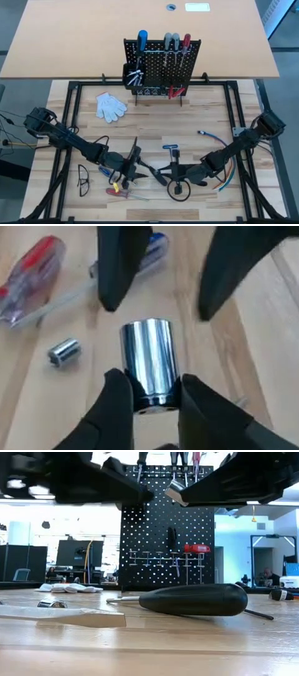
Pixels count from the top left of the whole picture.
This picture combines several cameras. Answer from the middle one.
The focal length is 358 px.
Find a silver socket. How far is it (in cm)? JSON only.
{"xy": [147, 360], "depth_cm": 10.3}
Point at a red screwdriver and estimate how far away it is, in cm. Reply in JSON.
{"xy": [24, 276], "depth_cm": 29.0}
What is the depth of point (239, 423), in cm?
7.3
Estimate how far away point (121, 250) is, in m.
0.135
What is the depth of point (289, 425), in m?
0.258
